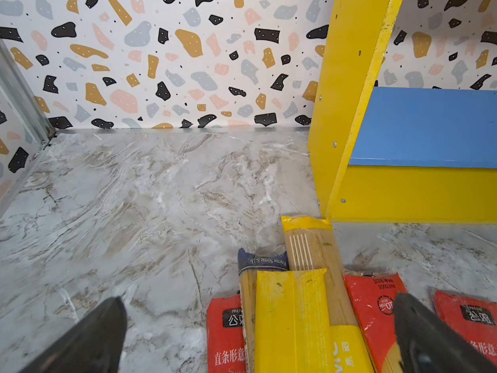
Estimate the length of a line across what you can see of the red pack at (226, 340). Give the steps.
Real size ~ 4.4 cm
Edge pixels: (207, 342), (243, 340)
Size in pixels = sqrt((243 - 207)**2 + (342 - 340)**2) = 36 px
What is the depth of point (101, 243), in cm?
43.4
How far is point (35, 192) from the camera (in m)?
0.50
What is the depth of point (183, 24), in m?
0.53
